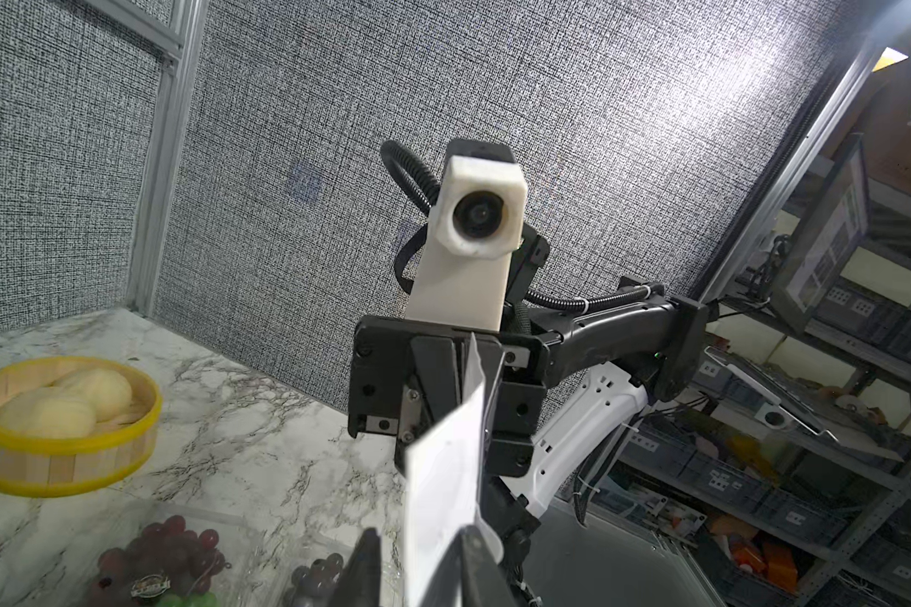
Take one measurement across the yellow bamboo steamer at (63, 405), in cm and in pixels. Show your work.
Physical size ≈ 16.1 cm
Edges: (63, 356), (63, 495)
Apparent size = 495 - 356 = 139 px
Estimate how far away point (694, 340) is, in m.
0.407
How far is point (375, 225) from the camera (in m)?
0.687
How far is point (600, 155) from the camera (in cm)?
61.4
